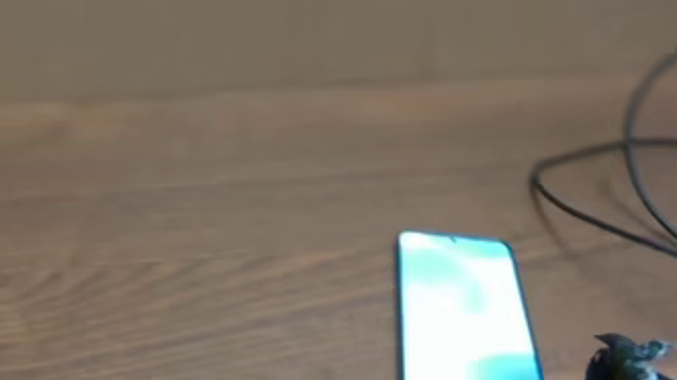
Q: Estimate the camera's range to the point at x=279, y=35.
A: The distance between the lens and the point at x=279, y=35 is 25 in.
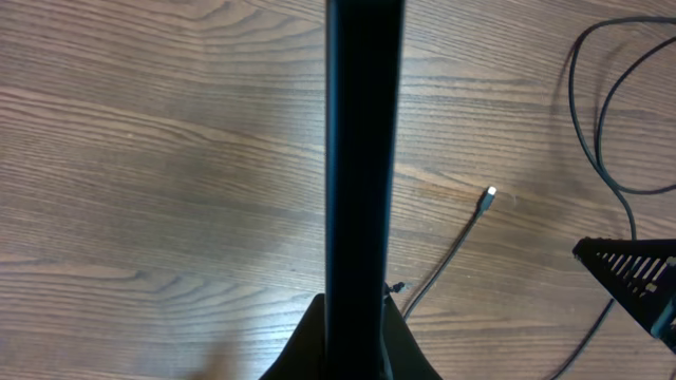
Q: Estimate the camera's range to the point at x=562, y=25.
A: The distance between the lens and the point at x=562, y=25 is 15 in.
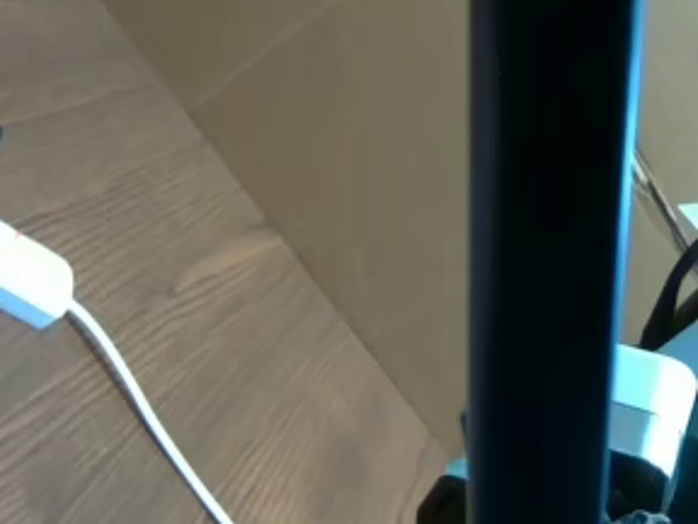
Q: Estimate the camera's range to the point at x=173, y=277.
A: The distance between the lens and the point at x=173, y=277 is 34 in.
